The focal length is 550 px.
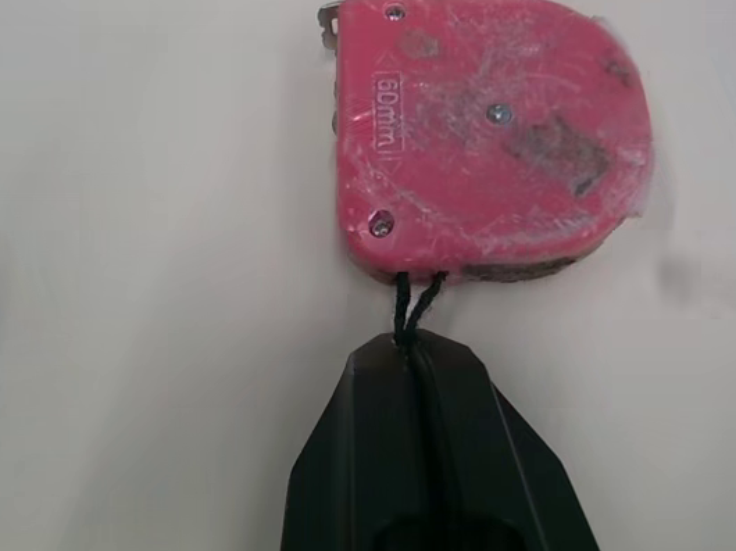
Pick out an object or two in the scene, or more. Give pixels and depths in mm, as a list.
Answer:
- pink tape measure (493, 131): 101 mm

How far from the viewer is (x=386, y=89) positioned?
10.6cm

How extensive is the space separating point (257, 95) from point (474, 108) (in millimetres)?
55

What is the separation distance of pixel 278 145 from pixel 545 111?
0.06m

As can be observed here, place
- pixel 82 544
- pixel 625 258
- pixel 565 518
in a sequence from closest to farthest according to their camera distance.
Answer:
pixel 565 518, pixel 82 544, pixel 625 258

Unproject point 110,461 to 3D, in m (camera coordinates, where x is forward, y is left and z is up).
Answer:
(0.099, 0.048, -0.035)

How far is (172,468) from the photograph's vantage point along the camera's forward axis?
9.9 cm

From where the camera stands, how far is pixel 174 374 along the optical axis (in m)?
0.10

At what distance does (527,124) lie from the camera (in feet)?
0.33

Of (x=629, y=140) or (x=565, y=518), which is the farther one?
(x=629, y=140)

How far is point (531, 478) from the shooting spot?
0.06 metres

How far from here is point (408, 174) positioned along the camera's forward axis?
9.8cm

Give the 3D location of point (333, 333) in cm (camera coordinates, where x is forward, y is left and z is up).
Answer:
(10.8, 0.7, -1.2)

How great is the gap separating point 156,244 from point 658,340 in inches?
4.09

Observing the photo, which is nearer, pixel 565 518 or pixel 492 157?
pixel 565 518

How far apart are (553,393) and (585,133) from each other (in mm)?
48

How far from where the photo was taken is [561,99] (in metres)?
0.10

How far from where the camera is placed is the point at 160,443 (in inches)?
3.95
